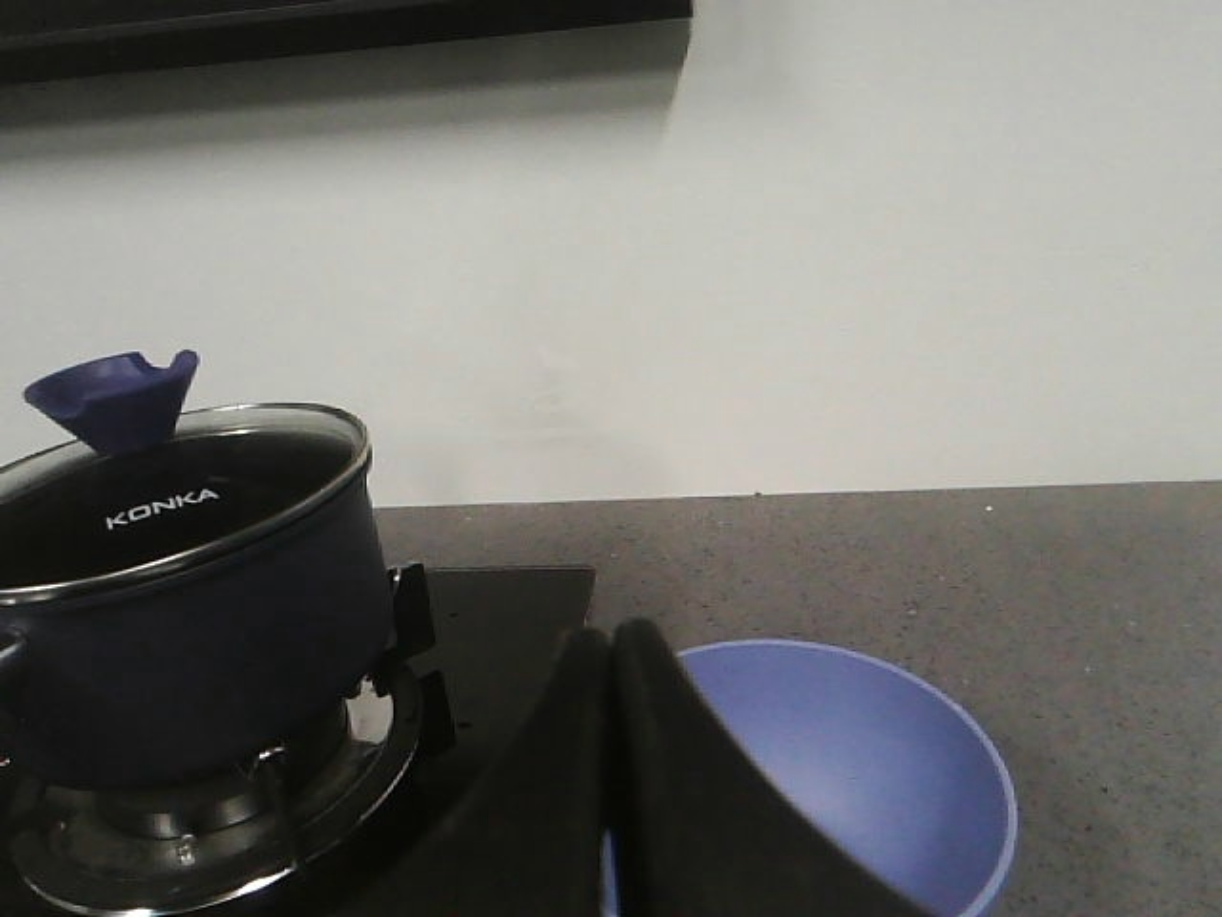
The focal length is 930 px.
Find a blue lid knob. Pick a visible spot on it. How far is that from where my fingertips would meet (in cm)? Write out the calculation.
Where the fingertips would meet: at (623, 692), depth ≈ 11.7 cm
Blue lid knob: at (117, 402), depth ≈ 35.5 cm
Forward = object depth - fingertip depth = 35.5 - 11.7 = 23.8 cm
Right of the fingertips ≈ -19.0 cm
Down from the fingertips ≈ -4.6 cm
Distance = √(forward² + right² + down²) = √(23.8² + (-19.0)² + (-4.6)²) = 30.8 cm
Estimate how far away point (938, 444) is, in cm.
63.7
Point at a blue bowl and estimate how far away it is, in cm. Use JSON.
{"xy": [871, 753], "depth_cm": 35.2}
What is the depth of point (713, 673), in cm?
37.2
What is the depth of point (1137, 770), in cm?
38.6
